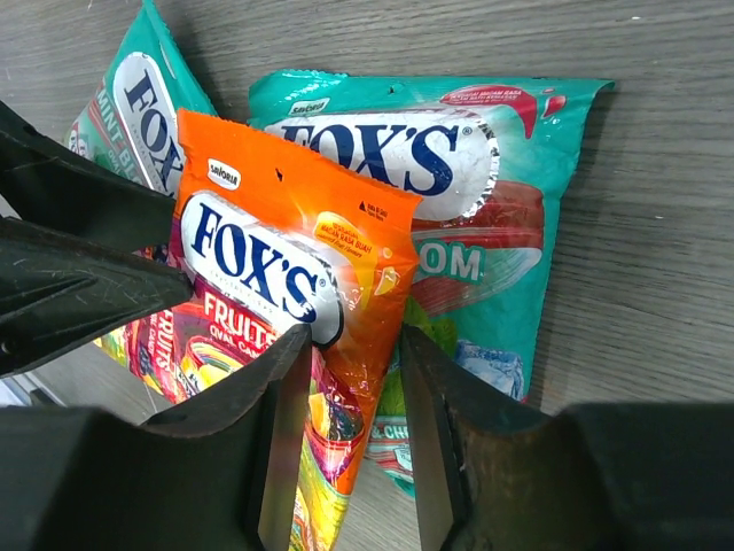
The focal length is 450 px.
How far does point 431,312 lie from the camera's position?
139mm

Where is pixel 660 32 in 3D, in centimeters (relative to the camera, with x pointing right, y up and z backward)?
(7.7, 6.4, -11.4)

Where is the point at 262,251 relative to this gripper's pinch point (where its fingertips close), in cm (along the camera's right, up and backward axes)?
(-3.1, 2.8, -0.4)

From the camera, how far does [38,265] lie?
163 mm

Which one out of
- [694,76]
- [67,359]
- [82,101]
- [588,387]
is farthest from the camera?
[67,359]

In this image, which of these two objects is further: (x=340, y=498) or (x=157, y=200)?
(x=157, y=200)

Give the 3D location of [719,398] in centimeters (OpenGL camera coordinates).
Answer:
(9.9, -3.3, -12.3)

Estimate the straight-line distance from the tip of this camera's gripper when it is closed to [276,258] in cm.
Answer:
3.6

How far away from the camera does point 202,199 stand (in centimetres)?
18.0

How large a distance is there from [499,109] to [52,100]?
0.374m

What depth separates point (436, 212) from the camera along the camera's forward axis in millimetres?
131

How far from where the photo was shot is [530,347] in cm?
14.0

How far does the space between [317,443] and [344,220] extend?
8.0 cm

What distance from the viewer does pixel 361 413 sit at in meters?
0.145

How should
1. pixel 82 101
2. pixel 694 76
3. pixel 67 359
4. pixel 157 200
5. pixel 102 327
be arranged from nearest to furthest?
pixel 694 76, pixel 102 327, pixel 157 200, pixel 82 101, pixel 67 359

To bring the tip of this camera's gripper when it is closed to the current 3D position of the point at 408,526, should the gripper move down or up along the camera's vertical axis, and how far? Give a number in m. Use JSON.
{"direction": "down", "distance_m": 0.097}

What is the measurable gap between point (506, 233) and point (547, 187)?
0.053 feet

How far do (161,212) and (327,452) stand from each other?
136 millimetres

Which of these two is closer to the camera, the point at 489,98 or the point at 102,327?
the point at 489,98

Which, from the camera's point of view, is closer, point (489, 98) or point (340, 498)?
point (489, 98)

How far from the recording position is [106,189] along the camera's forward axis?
7.90 inches

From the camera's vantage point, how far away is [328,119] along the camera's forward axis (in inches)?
6.09

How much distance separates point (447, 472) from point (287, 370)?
0.047 m

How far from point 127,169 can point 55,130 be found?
0.567 feet

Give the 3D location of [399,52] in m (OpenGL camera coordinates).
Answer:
(0.014, 0.081, -0.160)

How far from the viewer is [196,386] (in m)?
0.210

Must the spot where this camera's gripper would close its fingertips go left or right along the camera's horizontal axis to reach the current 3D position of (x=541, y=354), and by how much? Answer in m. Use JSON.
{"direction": "right", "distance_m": 0.063}
